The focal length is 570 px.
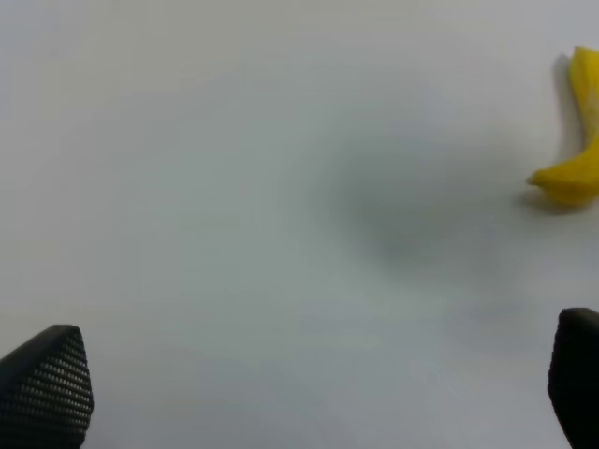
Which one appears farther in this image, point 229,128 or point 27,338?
point 229,128

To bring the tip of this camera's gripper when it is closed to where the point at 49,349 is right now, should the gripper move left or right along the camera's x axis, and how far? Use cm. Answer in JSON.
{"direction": "left", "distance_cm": 5.0}

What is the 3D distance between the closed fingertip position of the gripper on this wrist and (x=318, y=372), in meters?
0.253

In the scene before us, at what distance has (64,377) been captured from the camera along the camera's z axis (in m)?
0.109

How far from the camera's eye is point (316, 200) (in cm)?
43.5

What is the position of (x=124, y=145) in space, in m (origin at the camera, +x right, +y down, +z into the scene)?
(-0.140, -0.063, 0.452)

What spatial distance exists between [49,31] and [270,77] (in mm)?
203

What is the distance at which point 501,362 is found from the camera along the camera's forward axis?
1.228 ft

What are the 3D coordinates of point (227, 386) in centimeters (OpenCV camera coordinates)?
(-4.6, 10.0, 35.6)

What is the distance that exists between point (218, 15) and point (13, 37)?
182mm

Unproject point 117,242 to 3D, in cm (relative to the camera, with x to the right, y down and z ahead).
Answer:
(-13.1, 1.2, 40.6)

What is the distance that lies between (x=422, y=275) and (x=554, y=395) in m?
0.287

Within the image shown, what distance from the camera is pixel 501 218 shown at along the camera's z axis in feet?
1.428

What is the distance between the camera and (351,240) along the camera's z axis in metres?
0.417

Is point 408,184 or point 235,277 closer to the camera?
point 235,277

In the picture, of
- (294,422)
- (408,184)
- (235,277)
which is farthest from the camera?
(408,184)

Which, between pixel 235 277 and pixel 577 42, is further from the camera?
pixel 577 42

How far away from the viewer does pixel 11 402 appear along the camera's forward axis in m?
0.092

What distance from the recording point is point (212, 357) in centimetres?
36.5

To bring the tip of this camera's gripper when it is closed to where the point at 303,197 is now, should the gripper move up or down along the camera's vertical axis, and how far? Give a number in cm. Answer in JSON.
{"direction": "up", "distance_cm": 4.9}

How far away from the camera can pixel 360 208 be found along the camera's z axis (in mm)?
433

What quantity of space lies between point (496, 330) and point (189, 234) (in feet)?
0.732

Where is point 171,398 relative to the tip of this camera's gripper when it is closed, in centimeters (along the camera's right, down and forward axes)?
(-8.3, 7.7, 23.1)

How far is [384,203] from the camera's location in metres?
0.437

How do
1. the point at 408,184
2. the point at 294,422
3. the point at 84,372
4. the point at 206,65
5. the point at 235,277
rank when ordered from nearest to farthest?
the point at 84,372, the point at 294,422, the point at 235,277, the point at 408,184, the point at 206,65

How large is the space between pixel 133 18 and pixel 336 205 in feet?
0.890

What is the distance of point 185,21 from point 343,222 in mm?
256
